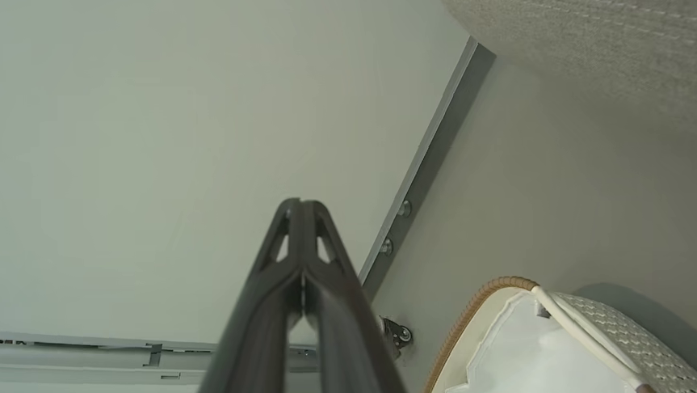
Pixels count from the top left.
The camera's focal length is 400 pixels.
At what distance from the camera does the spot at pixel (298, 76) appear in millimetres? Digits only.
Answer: 609
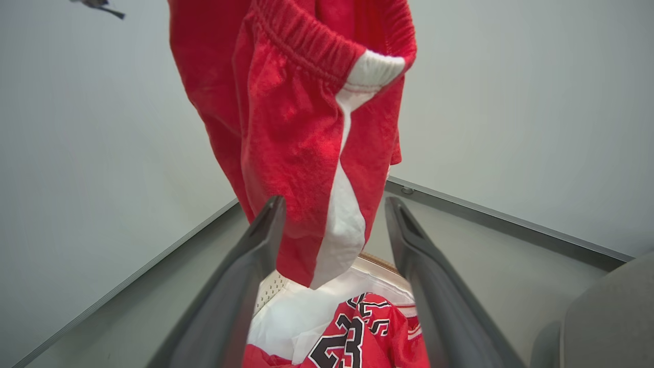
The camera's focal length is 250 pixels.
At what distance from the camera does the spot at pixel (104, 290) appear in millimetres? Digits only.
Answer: 477
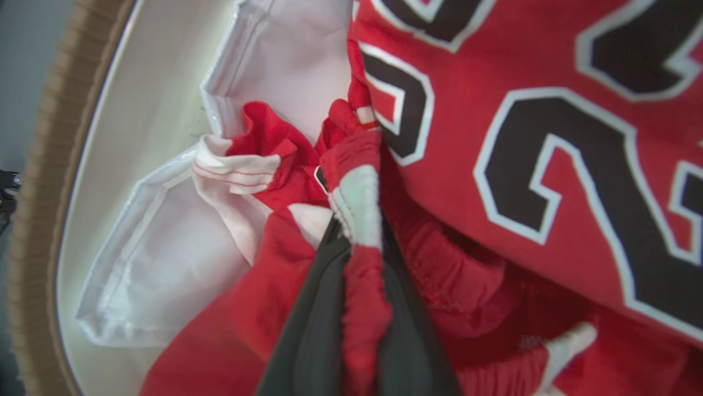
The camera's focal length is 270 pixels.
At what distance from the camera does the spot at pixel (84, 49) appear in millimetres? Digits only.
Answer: 70
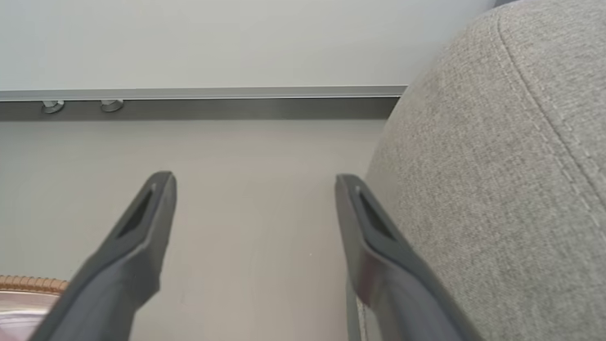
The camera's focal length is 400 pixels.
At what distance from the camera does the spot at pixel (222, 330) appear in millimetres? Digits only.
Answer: 417
